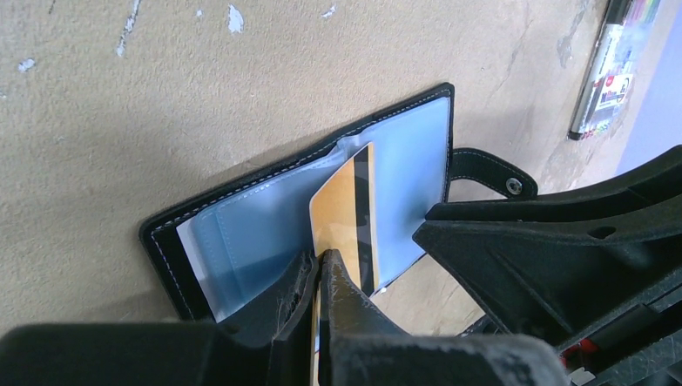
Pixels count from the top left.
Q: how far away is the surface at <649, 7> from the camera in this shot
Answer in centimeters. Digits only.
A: 33.9
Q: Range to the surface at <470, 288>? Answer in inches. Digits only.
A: 7.1
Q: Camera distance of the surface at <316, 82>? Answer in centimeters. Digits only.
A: 13.9
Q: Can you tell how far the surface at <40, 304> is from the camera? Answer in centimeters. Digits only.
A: 10.1
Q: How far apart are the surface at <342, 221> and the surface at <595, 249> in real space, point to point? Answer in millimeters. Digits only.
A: 103
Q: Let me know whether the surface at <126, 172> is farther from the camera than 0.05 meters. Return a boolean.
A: true
